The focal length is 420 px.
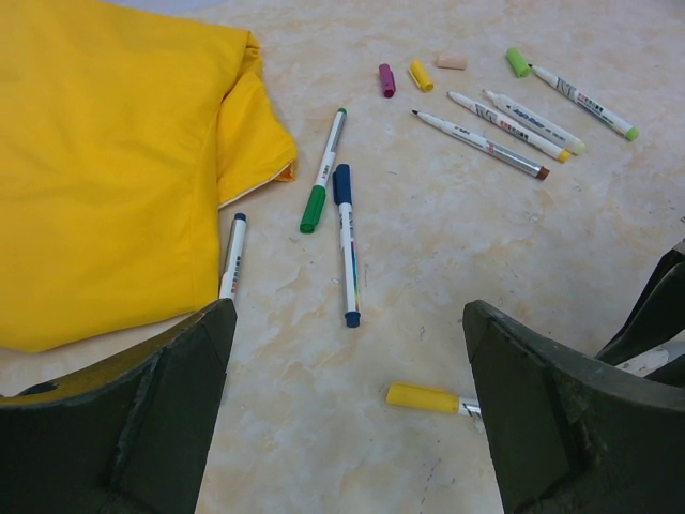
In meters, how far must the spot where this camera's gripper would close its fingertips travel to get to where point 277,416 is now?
0.127

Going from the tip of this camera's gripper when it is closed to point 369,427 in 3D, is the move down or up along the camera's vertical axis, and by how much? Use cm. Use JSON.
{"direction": "down", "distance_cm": 8.0}

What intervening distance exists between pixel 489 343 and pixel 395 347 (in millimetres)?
153

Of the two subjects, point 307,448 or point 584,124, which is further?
point 584,124

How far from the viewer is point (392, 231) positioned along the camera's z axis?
1.054 ft

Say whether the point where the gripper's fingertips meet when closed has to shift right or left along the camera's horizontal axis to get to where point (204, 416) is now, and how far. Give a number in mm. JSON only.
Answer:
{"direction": "left", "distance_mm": 42}

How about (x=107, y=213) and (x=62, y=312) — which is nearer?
(x=62, y=312)

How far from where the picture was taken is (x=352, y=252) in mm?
298

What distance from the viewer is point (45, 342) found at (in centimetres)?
24.6

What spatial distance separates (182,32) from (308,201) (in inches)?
8.01

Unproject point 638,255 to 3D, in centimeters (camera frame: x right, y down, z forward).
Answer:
(22.2, -0.2, 31.6)

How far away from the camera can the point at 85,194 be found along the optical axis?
27.2cm

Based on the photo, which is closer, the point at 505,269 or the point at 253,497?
the point at 253,497

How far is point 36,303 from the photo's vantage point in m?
0.241

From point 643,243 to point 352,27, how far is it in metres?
0.378

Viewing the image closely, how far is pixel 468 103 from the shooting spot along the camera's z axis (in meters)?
0.401

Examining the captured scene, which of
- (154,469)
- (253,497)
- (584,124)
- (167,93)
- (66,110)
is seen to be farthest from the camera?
(584,124)

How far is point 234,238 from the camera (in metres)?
0.301

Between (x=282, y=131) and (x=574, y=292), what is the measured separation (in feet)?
0.833

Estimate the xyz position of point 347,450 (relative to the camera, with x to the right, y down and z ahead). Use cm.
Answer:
(0.0, 10.9, 23.6)

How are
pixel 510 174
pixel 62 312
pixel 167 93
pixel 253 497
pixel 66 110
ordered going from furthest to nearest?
pixel 510 174, pixel 167 93, pixel 66 110, pixel 62 312, pixel 253 497

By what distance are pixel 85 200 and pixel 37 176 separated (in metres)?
0.033

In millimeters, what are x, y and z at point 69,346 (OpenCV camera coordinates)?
(-176, 56, 262)

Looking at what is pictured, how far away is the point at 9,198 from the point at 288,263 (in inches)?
6.99

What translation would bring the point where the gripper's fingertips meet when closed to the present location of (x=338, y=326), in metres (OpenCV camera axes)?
(-0.007, 0.026, 0.128)

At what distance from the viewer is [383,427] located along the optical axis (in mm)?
243

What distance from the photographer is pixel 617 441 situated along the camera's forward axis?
2.51 inches
